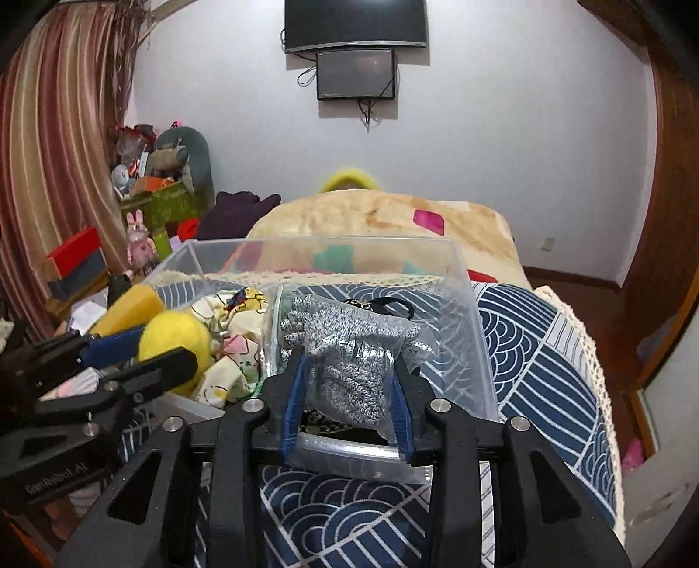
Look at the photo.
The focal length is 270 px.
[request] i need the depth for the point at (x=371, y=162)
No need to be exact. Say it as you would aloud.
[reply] one hundred thirty-five centimetres
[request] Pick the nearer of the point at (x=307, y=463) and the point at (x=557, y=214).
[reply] the point at (x=307, y=463)
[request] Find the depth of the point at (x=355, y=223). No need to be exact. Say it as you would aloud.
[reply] sixty-four centimetres
